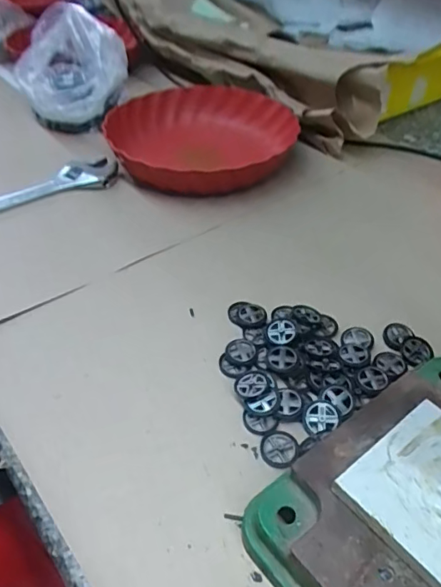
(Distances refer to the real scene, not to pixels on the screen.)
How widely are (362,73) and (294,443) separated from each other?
451 millimetres

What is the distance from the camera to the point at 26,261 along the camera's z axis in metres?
0.587

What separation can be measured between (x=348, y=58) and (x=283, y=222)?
301mm

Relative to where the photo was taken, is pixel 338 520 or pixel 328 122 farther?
pixel 328 122

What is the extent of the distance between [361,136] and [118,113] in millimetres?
317

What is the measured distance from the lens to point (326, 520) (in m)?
0.291

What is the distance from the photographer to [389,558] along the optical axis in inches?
10.89

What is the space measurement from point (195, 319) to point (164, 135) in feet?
1.174

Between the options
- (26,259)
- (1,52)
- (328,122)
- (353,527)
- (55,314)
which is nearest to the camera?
(353,527)

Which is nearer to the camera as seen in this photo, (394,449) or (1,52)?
(394,449)

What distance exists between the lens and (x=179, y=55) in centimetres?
82.9

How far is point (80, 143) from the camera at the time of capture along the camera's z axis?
710mm

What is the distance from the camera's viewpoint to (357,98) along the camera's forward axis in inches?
25.37

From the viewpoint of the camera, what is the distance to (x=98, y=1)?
1.111 m

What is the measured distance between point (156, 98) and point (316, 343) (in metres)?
0.463

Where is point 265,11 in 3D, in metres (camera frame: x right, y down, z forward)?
(0.091, -0.566, 1.033)

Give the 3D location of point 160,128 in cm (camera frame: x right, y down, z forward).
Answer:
(-8.5, -23.3, 72.0)

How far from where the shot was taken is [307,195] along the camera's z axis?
2.038 ft

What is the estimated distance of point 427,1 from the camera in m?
0.904

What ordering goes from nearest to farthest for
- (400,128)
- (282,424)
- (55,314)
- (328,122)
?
1. (282,424)
2. (55,314)
3. (328,122)
4. (400,128)

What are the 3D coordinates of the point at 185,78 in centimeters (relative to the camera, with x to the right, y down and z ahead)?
(-6.0, -36.5, 86.6)

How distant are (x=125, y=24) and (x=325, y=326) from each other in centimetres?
85.1

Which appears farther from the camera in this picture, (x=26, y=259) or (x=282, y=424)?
(x=26, y=259)
